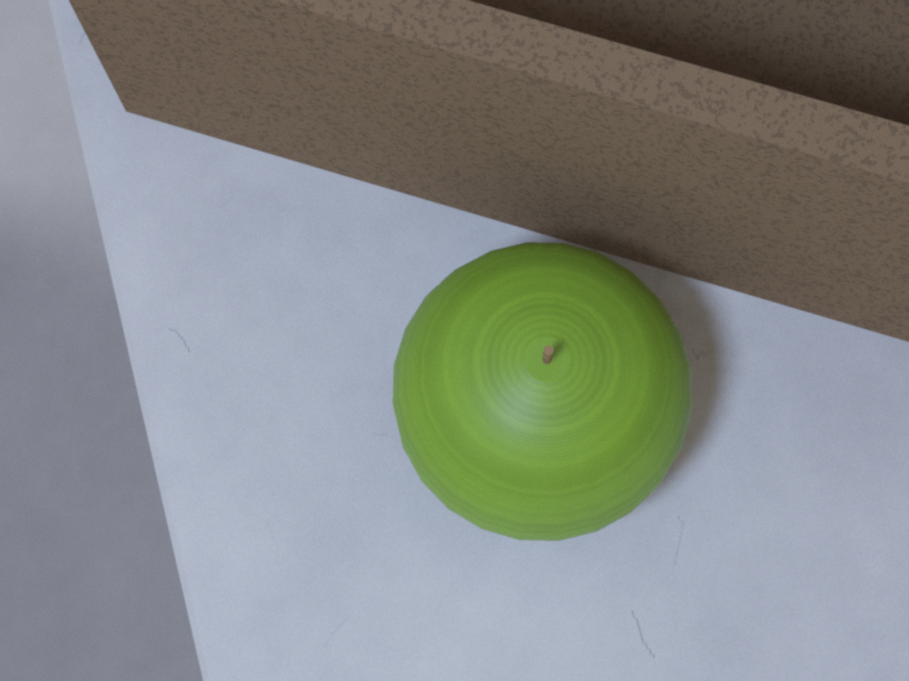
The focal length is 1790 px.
[request] Looking at this photo, what's the depth of the surface at 553,256?
A: 106.7 cm
B: 70.9 cm
C: 47.1 cm
D: 160.7 cm
[reply] C: 47.1 cm
[request] Looking at this photo, what's the depth of the surface at 69,306?
A: 136.2 cm
B: 275.4 cm
[reply] A: 136.2 cm
[request] Looking at this photo, what's the depth of the surface at 376,338?
A: 6.8 cm
B: 53.1 cm
C: 26.8 cm
D: 13.5 cm
[reply] B: 53.1 cm
[request] Looking at this photo, what's the depth of the surface at 487,259?
A: 72.2 cm
B: 47.6 cm
[reply] B: 47.6 cm
[request] Looking at this photo, what's the depth of the surface at 869,676?
A: 50.6 cm
B: 92.6 cm
[reply] A: 50.6 cm
[request] Looking at this photo, what's the depth of the surface at 632,21?
A: 55.1 cm
B: 26.7 cm
C: 12.9 cm
[reply] A: 55.1 cm
[request] Estimate the camera's range to the surface at 520,443.
A: 20.7 cm
B: 45.2 cm
[reply] B: 45.2 cm
[request] The surface at 520,443 is how far from the surface at 553,256?
A: 5.2 cm
B: 3.4 cm
C: 2.2 cm
[reply] A: 5.2 cm
